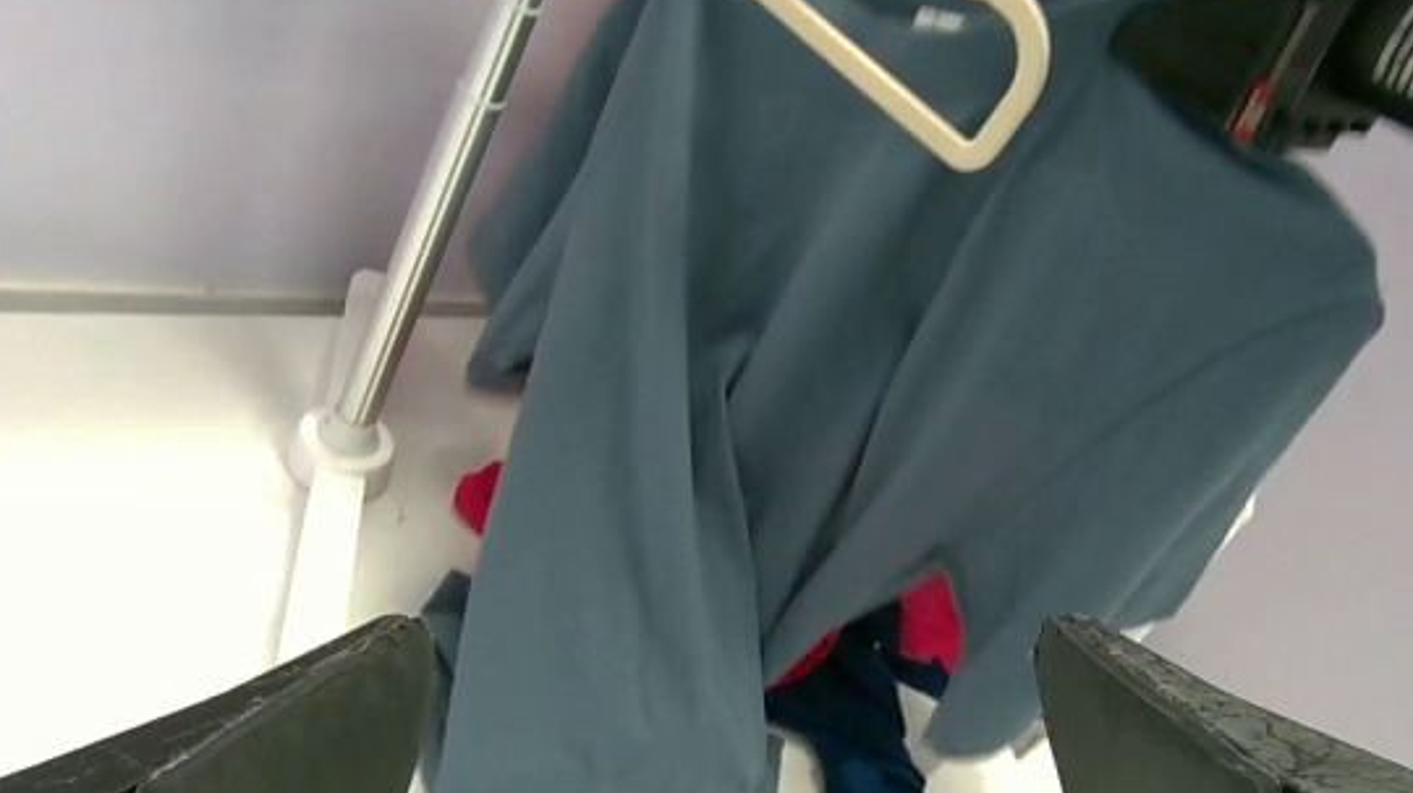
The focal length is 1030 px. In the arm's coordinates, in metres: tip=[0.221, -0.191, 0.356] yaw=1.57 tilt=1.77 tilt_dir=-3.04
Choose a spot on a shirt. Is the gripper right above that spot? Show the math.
Shirt: pixel (726, 666)
Spot straight below the gripper: below the image
Error right in the image ≈ 0.112 m
Error up in the image ≈ 0.259 m
Image right, in the arm's axes = (cos(yaw), sin(yaw)) = (cos(1.57), sin(1.57)) = (0.001, 1.000)
Image up, in the arm's axes = (-sin(yaw), cos(yaw)) = (-1.000, 0.001)
Move = error right × image right + error up × image up = 0.112 × (0.001, 1.000) + 0.259 × (-1.000, 0.001) = (-0.259, 0.112) m
Goal = tip + move = (0.221, -0.191) + (-0.259, 0.112) = (-0.038, -0.079) m
Distance to move = √((-0.259)² + 0.112²) = 0.282 m
Lined up (within 0.02 m)? 0.282 ≥ 0.02, so no
